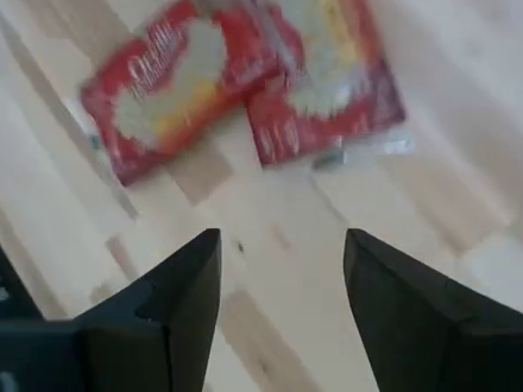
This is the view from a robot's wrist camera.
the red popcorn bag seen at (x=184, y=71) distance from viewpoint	30.5 cm
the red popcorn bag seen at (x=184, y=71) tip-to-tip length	16.9 cm
